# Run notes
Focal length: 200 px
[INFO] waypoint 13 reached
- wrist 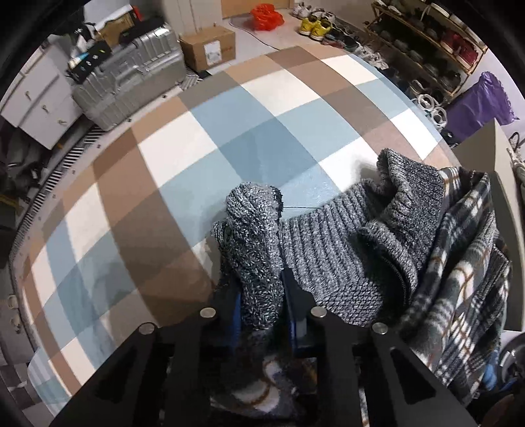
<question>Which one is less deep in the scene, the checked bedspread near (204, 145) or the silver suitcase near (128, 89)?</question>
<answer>The checked bedspread.</answer>
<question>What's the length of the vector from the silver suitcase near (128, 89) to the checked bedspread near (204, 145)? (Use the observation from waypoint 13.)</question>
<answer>Roughly 0.703 m.</answer>
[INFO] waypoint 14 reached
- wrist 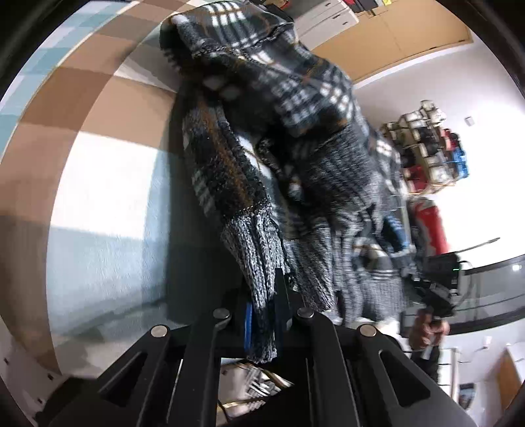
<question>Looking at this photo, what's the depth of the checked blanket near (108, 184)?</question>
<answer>Roughly 0.085 m.</answer>
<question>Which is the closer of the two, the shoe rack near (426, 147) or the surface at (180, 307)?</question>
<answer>The surface at (180, 307).</answer>
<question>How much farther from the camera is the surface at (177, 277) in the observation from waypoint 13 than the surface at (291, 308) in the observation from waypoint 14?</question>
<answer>0.037 m.</answer>
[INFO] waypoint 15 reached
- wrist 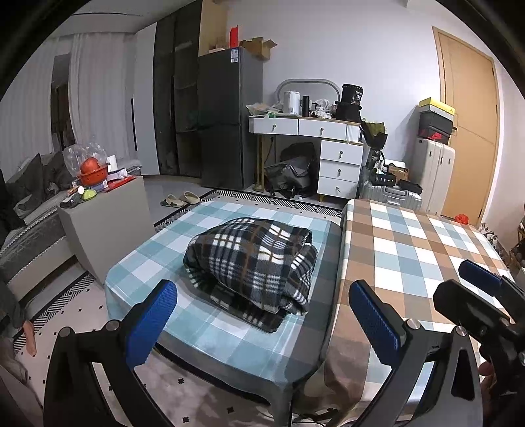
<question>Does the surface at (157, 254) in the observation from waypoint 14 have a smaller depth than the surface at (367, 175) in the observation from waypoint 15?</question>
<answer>Yes.</answer>
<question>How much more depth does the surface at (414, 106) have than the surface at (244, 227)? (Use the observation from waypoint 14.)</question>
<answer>Roughly 1.027 m.</answer>
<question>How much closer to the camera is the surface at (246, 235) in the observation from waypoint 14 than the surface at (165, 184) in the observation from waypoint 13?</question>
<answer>0.031 m.</answer>
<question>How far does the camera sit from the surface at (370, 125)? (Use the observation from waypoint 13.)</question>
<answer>Roughly 0.142 m.</answer>
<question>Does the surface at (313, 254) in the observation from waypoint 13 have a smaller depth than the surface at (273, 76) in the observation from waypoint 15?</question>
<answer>Yes.</answer>
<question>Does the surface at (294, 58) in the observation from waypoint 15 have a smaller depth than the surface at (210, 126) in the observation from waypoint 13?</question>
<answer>No.</answer>
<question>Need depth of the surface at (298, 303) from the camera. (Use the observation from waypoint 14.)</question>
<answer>Roughly 0.085 m.</answer>
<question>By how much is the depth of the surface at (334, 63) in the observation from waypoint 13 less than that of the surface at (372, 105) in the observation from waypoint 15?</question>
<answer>1.181 m.</answer>
